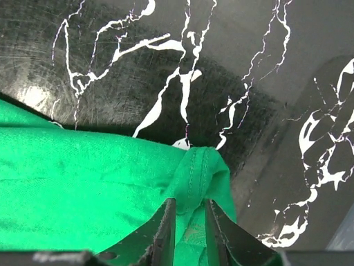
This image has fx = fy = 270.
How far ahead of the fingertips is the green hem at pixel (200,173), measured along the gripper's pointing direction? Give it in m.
around 0.022 metres
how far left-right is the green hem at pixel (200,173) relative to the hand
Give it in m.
right: 0.007 metres
